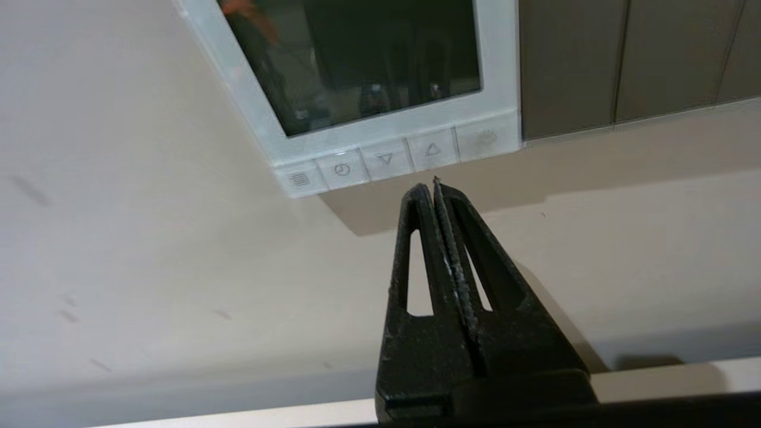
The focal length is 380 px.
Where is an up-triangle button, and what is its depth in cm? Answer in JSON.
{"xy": [432, 150], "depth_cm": 12.6}
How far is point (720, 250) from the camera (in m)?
0.188
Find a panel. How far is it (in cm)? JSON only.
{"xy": [497, 60], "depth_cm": 10.6}
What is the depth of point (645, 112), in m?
0.117
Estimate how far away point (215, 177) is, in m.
0.155
